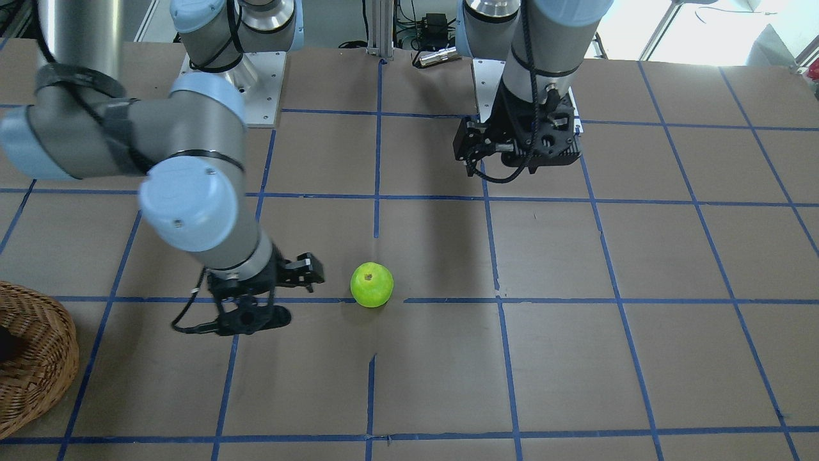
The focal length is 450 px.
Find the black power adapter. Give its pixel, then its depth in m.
(436, 23), 2.218 m
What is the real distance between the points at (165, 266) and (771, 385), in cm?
115.1
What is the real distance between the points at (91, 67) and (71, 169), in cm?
10.5
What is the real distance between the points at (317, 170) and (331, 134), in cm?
11.0
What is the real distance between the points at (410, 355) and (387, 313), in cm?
8.9
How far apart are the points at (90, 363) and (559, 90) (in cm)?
85.7
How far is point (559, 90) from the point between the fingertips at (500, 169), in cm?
19.5
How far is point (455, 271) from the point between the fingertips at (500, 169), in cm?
29.3
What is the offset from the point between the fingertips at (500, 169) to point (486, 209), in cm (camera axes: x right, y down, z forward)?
3.3, 4.1, 31.7
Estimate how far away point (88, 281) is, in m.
0.844
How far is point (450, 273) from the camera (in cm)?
88.8
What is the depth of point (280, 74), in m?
1.130
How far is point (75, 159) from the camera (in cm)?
43.8
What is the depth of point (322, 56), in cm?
117.6
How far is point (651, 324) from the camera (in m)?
0.857
